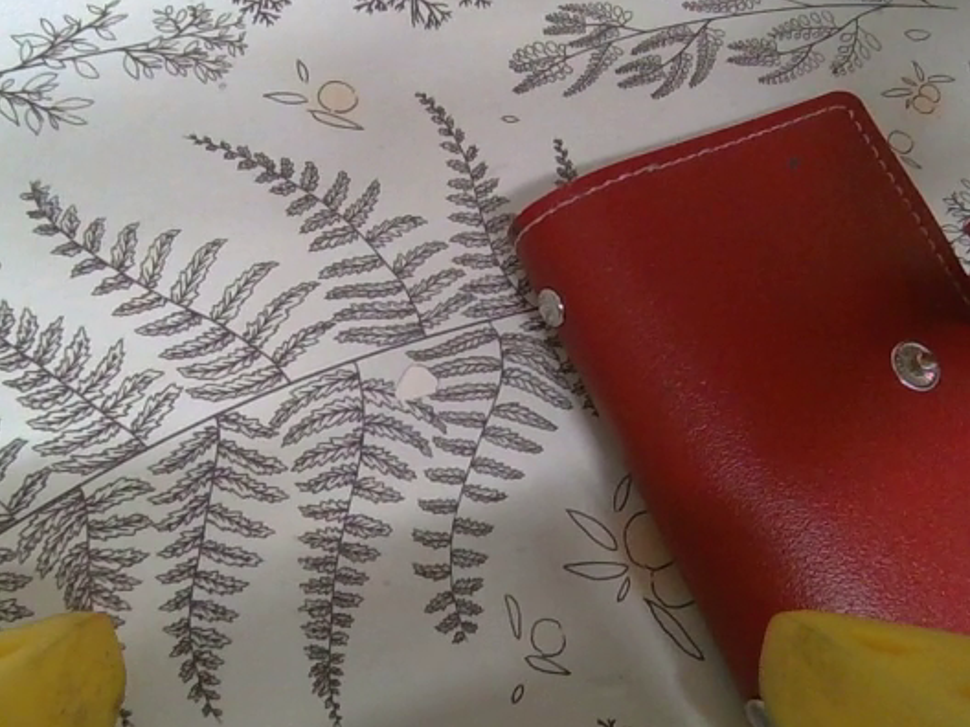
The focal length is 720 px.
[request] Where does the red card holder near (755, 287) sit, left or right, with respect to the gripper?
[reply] right
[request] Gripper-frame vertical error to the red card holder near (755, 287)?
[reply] 3 centimetres up
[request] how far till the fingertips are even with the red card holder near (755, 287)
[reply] roughly 4 centimetres
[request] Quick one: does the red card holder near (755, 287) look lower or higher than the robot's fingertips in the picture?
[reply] higher
